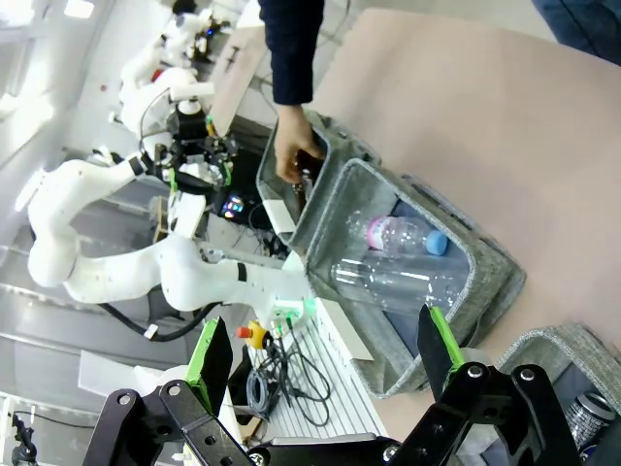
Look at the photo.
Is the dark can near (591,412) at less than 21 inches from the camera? Yes
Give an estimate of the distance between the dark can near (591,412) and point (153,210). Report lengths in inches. 204.9 inches
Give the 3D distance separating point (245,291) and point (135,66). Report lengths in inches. 53.2 inches
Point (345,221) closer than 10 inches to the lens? No
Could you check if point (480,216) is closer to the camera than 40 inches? Yes
